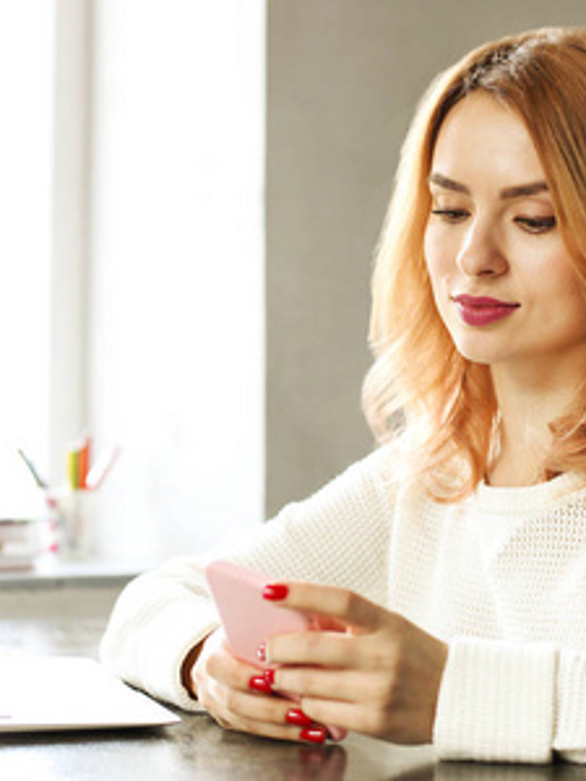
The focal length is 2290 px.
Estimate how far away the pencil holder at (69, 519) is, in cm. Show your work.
Edges: (69, 488), (67, 559)
Real size ~ 8.5 cm
Size in pixels = sqrt((69 - 67)**2 + (559 - 488)**2) = 71 px
Distance from the camera = focal length * real size / size in pixels = 2290 * 8.5 / 71 = 274.2 cm
